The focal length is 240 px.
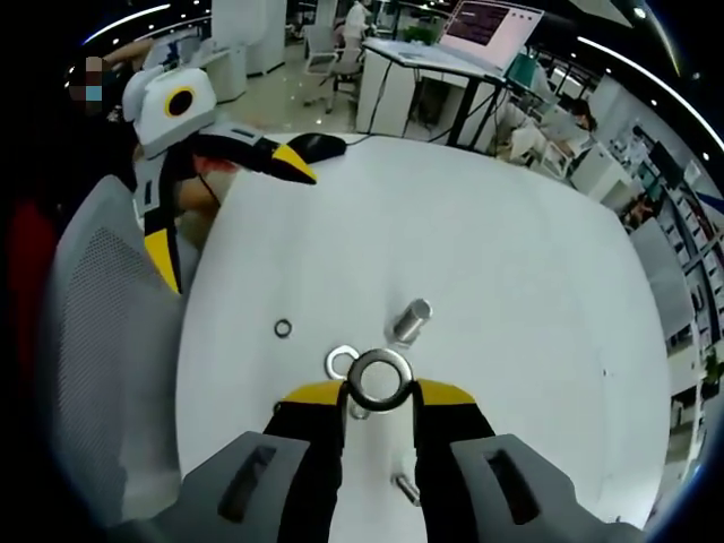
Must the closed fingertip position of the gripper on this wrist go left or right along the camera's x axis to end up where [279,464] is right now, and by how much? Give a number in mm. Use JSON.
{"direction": "left", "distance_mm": 27}

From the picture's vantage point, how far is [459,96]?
54.79 inches

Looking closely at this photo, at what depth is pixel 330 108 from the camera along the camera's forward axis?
1.96 meters

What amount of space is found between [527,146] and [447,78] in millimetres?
785

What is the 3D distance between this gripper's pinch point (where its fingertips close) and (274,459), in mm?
86

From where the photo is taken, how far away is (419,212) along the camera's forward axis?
31.9 cm

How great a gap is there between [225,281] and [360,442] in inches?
8.53

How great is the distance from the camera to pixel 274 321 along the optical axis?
0.725 feet

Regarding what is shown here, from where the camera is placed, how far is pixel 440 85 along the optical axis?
1.45m

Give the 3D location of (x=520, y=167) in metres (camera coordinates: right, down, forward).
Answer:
(0.369, -0.268, 0.463)

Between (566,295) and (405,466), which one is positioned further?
(566,295)

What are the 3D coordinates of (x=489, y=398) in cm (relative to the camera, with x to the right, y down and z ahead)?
(12.5, 12.9, 20.9)

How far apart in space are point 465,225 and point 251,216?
0.966 ft

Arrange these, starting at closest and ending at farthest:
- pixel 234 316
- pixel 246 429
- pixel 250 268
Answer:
pixel 246 429
pixel 234 316
pixel 250 268

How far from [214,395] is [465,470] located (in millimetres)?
228

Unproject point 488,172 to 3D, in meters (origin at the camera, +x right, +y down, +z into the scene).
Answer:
(0.237, -0.211, 0.413)

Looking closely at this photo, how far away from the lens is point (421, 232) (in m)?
0.30

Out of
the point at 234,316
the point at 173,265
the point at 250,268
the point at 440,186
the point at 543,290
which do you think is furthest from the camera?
the point at 440,186

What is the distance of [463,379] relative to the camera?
0.713 feet

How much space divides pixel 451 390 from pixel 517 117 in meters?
2.15

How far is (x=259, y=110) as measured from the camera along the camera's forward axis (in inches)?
75.87

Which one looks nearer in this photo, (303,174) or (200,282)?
(303,174)

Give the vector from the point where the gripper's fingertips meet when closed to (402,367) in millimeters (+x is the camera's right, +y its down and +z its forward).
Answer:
(14, -11, 3)

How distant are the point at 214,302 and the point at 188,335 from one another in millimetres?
49

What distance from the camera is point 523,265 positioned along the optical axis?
11.98 inches

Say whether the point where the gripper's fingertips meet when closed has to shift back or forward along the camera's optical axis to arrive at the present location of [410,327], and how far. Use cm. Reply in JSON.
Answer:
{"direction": "forward", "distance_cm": 6.3}

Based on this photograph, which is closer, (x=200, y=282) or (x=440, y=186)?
(x=200, y=282)
